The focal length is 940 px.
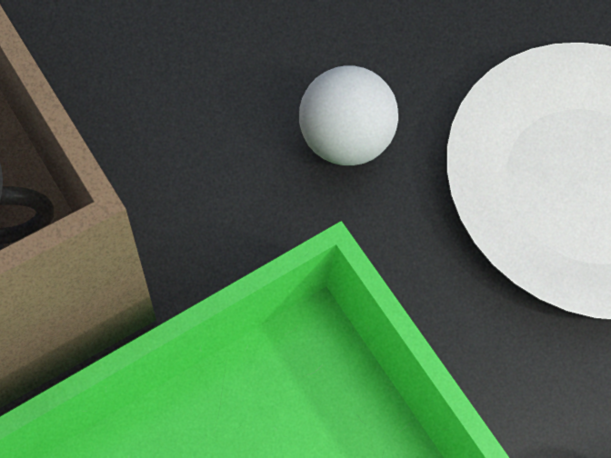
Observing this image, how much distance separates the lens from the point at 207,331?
54.8cm

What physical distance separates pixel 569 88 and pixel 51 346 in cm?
40.3

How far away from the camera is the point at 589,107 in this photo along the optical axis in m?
0.68

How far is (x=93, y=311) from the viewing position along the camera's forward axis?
53.2 centimetres

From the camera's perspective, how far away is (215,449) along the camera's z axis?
571 millimetres

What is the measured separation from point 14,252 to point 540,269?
343 millimetres

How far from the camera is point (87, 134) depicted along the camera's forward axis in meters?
0.66

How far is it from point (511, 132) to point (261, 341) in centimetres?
23.4

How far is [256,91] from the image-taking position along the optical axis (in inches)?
26.63

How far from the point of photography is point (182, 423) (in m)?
0.58

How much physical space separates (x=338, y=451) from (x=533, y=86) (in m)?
0.30

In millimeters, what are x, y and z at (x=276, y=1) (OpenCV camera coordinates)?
(-22, -171, 709)

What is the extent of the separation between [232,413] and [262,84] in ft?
0.79

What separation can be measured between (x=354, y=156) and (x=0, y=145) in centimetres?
24.1

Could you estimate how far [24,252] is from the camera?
0.44m

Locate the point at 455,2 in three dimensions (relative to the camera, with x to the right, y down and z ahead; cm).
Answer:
(11.4, -17.3, 71.9)

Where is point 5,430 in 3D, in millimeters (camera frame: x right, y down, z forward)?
(-158, 106, 498)

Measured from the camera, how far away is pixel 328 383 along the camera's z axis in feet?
1.94
